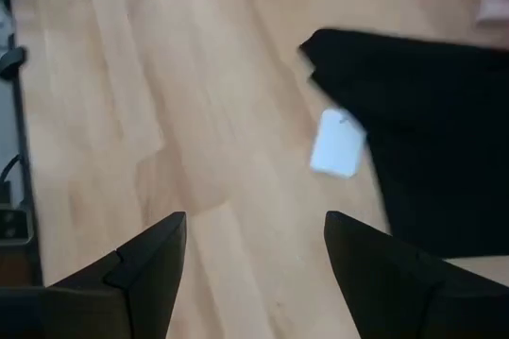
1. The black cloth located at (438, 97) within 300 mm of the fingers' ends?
yep
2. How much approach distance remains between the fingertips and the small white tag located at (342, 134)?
approximately 145 mm
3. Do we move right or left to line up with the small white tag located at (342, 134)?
right
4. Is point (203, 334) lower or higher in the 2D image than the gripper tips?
lower
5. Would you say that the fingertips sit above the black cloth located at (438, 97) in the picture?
nope
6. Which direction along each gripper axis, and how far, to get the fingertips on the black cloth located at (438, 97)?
139 mm to the right / 29 mm up / 130 mm forward
